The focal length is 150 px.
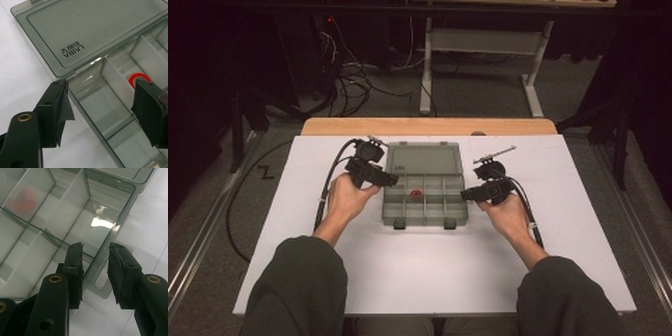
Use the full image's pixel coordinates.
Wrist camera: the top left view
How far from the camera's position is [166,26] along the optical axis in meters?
0.184

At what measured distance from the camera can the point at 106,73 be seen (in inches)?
6.83

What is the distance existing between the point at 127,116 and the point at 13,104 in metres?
0.132

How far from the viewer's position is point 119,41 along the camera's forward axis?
20.7 centimetres

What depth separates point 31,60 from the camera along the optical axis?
0.194 metres

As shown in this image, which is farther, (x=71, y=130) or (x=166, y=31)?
(x=166, y=31)

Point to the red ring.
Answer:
(136, 75)

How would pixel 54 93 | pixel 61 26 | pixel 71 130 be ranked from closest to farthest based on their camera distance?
pixel 54 93, pixel 71 130, pixel 61 26

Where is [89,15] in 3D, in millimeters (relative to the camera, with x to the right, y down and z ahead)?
(9, -99, 220)

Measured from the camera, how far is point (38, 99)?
0.178 meters

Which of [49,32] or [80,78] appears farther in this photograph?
[49,32]

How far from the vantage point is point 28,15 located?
21.6 cm

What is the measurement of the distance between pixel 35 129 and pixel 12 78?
0.467 ft

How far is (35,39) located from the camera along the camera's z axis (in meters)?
0.204

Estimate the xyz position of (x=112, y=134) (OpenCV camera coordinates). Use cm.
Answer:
(3.1, 5.5, 16.7)

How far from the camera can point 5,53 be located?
19.6cm

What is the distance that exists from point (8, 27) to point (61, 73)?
112 mm

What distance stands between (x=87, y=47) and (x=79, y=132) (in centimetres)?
10.7
